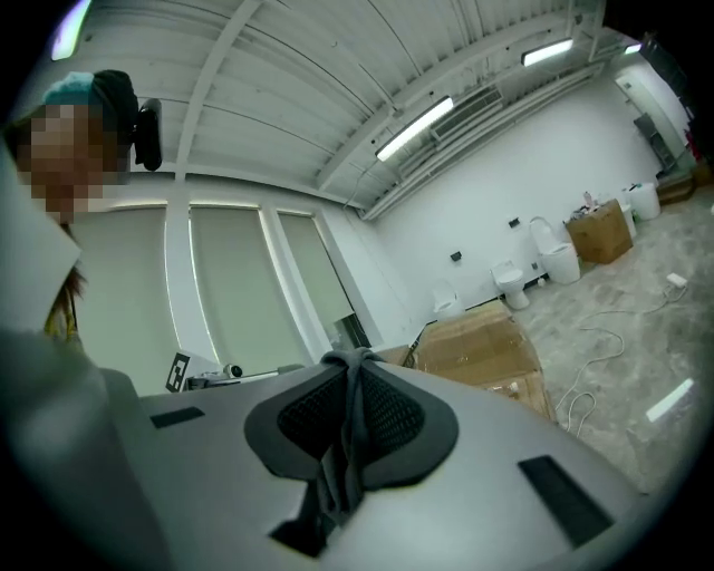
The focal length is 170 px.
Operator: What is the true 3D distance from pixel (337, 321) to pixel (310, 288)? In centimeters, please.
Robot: 55.0
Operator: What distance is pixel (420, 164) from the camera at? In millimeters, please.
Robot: 2405
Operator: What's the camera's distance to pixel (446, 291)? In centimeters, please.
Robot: 257.4
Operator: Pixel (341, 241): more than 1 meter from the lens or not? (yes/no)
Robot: yes
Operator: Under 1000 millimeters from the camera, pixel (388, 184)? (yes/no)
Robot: no
